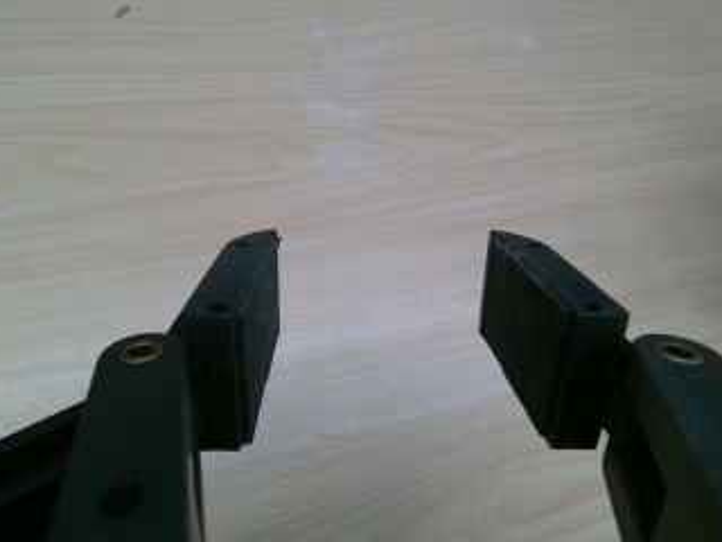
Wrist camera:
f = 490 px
- How do the spot at pixel (x=359, y=360) and the spot at pixel (x=650, y=292) compare, which is closer to the camera?
- the spot at pixel (x=359, y=360)
- distance camera the spot at pixel (x=233, y=53)
I need it in centimetres.
- 28.0 centimeters
- how about the spot at pixel (x=174, y=357), is it farther than 3.1 centimeters from the camera
- yes
- Say the depth of the spot at pixel (x=57, y=387). I need it in centimetres.
- 15.3 centimeters
- How far back from the lens is the spot at pixel (x=168, y=156) in centimetres?
- 22.1 centimeters
